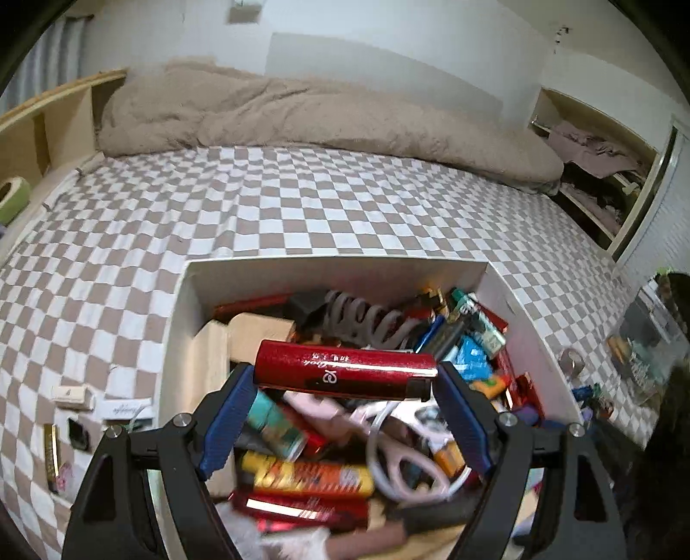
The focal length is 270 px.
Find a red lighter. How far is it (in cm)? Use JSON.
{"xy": [343, 372], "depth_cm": 10.8}
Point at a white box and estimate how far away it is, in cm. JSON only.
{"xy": [382, 281], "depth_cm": 24.9}
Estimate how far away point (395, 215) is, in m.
0.513
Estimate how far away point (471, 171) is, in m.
0.851
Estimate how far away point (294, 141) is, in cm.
69.5
